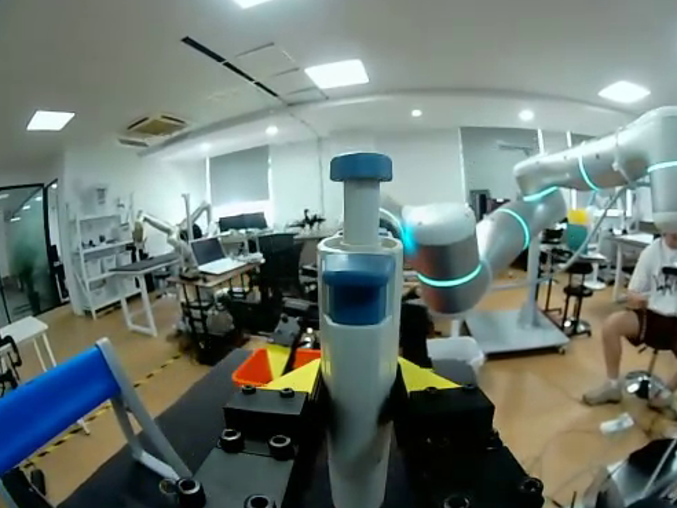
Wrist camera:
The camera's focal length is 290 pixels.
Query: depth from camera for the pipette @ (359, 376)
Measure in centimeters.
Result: 8.9 centimeters
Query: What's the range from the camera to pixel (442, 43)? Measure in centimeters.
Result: 201.0 centimeters
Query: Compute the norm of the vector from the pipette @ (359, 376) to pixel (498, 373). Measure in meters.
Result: 2.060 meters
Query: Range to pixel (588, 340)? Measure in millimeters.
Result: 1721 millimeters
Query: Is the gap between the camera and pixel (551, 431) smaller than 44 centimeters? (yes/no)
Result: no
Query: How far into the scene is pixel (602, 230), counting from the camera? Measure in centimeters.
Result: 276.6 centimeters
